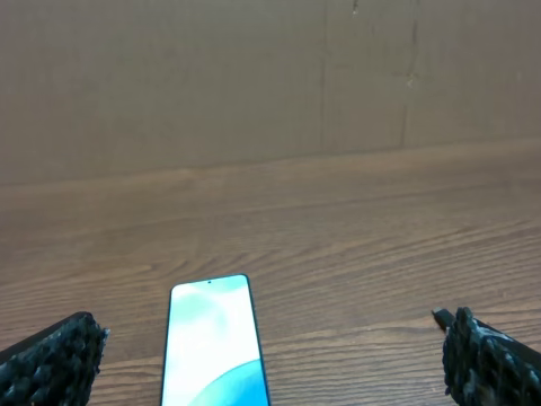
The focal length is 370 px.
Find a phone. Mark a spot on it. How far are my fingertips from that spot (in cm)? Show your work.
Where the fingertips would meet: pixel (274, 333), depth ≈ 9.5 cm
Phone: pixel (213, 371), depth ≈ 26.9 cm
Ahead = object depth − fingertip depth = 26.9 − 9.5 = 17.4 cm
Right of the fingertips ≈ -4.7 cm
Down from the fingertips ≈ 9.0 cm
Distance = √(ahead² + right² + down²) = √(17.4² + (-4.7)² + 9.0²) = 20.1 cm
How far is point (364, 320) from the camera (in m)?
0.315
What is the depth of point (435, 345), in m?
0.289
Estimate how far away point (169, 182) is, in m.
0.575
